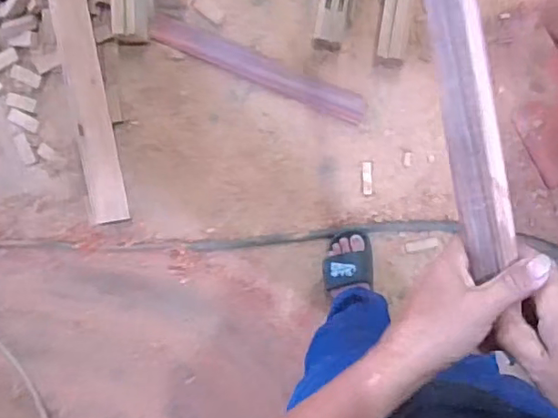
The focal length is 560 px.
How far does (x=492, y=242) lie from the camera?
0.42 metres

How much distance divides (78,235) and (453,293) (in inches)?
47.47

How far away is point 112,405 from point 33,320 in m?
0.29

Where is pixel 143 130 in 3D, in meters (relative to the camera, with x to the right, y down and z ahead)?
(-0.311, -0.178, 1.366)

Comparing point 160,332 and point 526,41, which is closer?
point 526,41

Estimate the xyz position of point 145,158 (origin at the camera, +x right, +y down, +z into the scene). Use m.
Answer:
(-0.309, -0.112, 1.370)

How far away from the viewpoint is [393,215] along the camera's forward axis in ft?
4.15

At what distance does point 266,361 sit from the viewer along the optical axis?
1.37 m

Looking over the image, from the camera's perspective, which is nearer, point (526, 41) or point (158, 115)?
point (526, 41)

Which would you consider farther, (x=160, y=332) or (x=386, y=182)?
(x=160, y=332)

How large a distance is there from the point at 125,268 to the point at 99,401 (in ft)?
1.12

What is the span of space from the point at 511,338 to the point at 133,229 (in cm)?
110.7

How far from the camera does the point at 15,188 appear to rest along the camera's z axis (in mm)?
1408

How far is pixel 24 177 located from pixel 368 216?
32.50 inches

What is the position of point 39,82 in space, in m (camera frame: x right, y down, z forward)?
(-0.549, -0.288, 1.391)

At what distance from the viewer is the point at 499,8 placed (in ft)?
4.03

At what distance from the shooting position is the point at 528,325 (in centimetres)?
38.6

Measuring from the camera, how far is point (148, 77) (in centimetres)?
136.5

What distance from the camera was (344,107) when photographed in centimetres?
128.7

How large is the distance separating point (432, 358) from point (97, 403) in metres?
1.24

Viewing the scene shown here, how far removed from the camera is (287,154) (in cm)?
133.5
